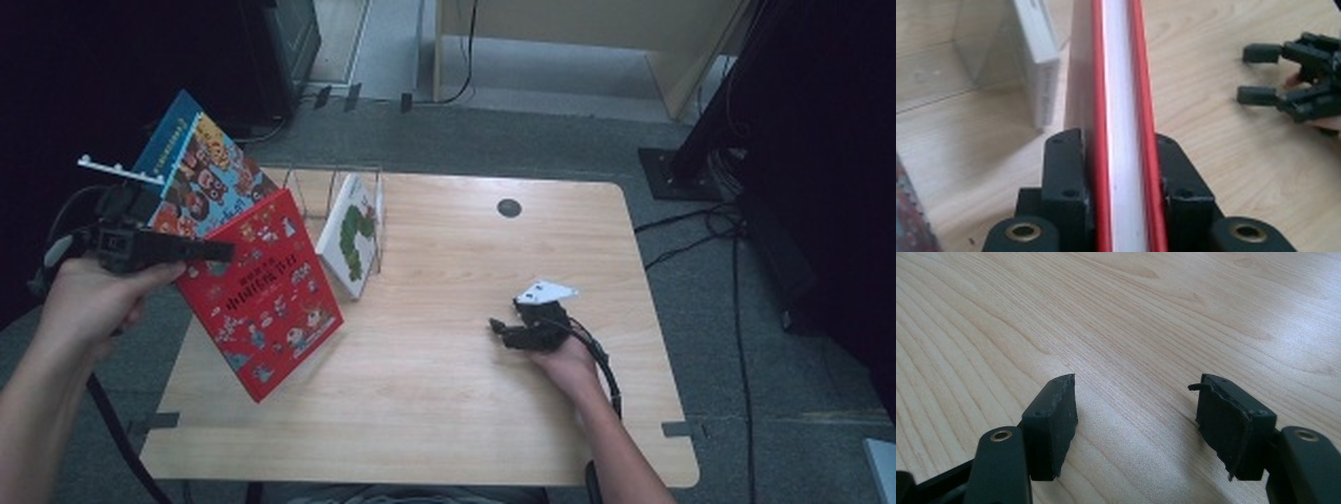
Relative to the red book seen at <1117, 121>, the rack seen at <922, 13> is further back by 26.9 cm.
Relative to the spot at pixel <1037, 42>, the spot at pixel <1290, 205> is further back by 23.9 cm.
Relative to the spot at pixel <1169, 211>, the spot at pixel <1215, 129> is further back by 39.7 cm.
